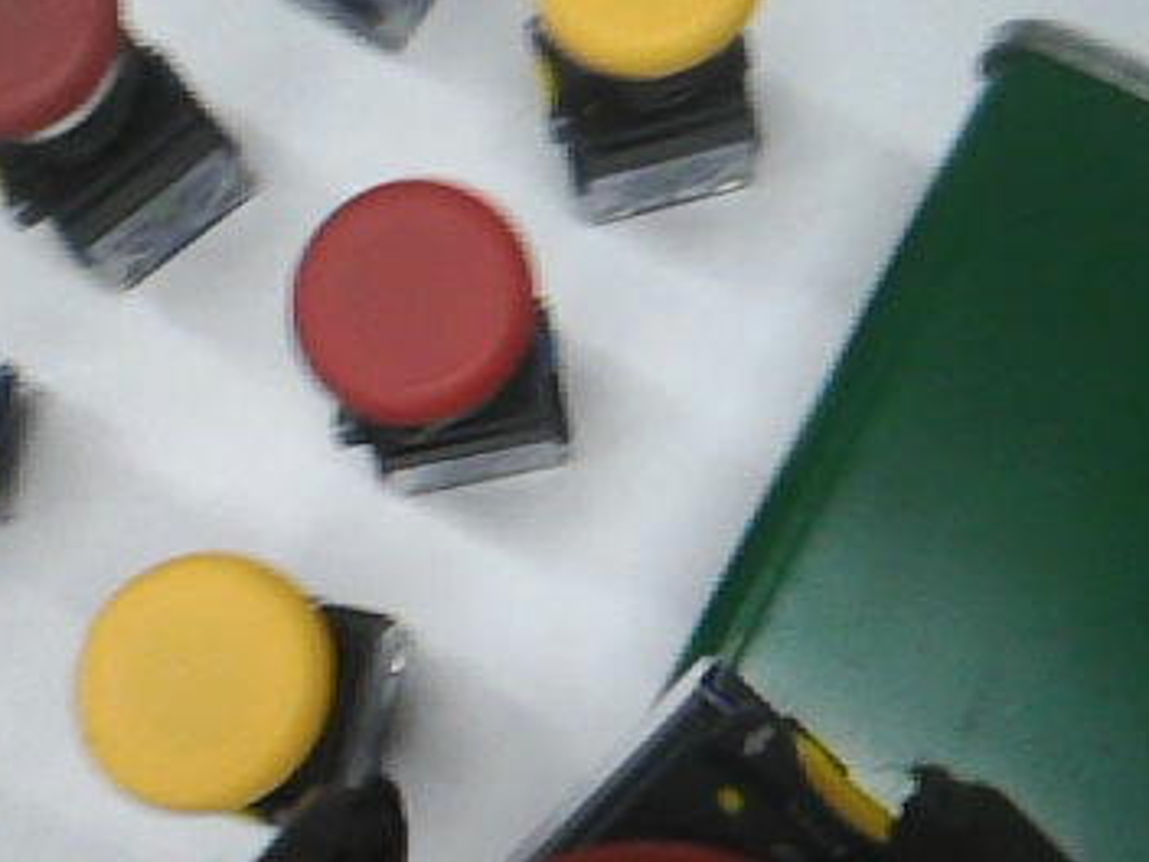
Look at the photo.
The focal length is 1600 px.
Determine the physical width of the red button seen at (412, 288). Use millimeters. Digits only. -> 37
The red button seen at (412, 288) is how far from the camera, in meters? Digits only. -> 0.245
